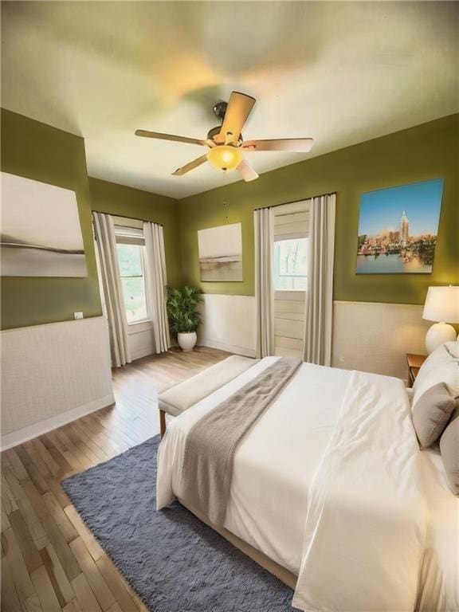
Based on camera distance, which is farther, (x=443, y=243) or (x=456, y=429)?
(x=443, y=243)

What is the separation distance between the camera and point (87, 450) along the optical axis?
1.97m

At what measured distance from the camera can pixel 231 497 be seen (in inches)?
45.3

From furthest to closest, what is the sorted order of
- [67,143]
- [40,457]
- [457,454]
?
[67,143] > [40,457] > [457,454]

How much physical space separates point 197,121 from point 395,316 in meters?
2.86

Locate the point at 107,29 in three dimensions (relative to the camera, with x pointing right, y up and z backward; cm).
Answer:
(-69, 156, -130)

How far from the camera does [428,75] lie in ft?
5.51

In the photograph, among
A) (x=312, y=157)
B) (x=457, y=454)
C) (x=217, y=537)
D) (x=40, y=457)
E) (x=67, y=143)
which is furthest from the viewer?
(x=312, y=157)

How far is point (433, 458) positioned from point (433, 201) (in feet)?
7.80

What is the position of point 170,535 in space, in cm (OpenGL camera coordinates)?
(-33, -129, -130)

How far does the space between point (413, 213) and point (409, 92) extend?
40.6 inches

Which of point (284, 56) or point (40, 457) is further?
point (40, 457)

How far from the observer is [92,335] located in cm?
249

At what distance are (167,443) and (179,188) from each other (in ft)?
12.3

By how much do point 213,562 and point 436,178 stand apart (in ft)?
11.4

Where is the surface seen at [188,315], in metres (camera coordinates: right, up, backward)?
(-0.77, -0.17, -4.36)

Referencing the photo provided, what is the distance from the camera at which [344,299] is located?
2.94 meters

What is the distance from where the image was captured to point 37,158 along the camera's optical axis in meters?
2.08

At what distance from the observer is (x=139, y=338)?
161 inches

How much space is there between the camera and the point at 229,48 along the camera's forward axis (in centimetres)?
143

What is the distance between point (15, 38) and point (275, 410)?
2711 millimetres

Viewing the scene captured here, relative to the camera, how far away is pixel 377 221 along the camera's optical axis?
103 inches

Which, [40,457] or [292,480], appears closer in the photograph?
[292,480]
